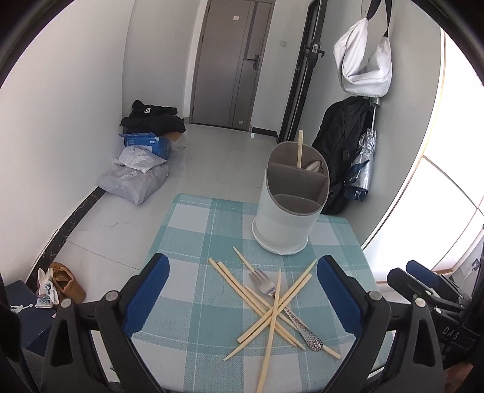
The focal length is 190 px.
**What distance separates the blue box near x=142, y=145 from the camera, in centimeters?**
About 110.8 centimeters.

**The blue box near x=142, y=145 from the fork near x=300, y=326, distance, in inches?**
About 51.8 inches.

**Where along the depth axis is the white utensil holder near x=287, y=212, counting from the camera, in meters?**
About 0.266 meters.

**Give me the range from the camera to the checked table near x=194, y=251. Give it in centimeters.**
About 30.2 centimeters.

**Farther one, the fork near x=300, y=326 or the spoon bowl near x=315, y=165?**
The spoon bowl.

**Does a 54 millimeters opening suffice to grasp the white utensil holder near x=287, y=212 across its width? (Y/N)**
N.

